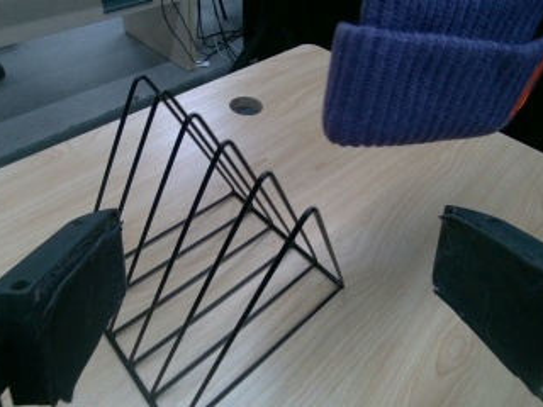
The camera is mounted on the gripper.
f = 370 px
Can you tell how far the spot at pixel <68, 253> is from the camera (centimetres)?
Around 6.7 cm
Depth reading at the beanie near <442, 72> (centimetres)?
Around 18.9 cm
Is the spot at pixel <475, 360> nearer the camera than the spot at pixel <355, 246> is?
Yes
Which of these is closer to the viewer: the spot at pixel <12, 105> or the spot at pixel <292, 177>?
The spot at pixel <292, 177>
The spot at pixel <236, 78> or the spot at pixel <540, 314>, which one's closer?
The spot at pixel <540, 314>
